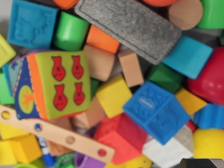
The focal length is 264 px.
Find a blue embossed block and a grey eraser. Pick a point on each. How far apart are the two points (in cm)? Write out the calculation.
Blue embossed block: at (156, 110), depth ≈ 33.1 cm
Grey eraser: at (128, 17), depth ≈ 32.2 cm
Difference in the image plane ≈ 11.9 cm
Depth difference = 33.1 - 32.2 = 0.9 cm
Distance = sqrt(difference in the image plane^2 + depth difference^2) = sqrt(11.9^2 + 0.9^2) = 11.9 cm
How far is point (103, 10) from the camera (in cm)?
32.7
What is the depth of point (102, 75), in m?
0.367
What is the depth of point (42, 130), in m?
0.412
